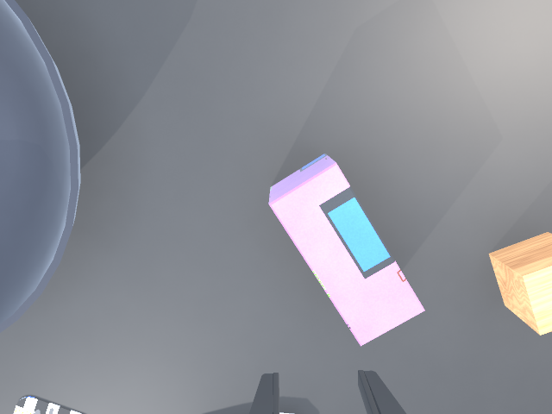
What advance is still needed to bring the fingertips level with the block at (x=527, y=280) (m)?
0.078 m

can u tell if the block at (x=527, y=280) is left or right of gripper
right

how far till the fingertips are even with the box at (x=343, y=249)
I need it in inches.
2.6 in

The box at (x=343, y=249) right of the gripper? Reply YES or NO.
YES

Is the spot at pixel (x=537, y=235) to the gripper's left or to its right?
right

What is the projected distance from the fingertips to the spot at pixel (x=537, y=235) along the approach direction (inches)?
4.4 in

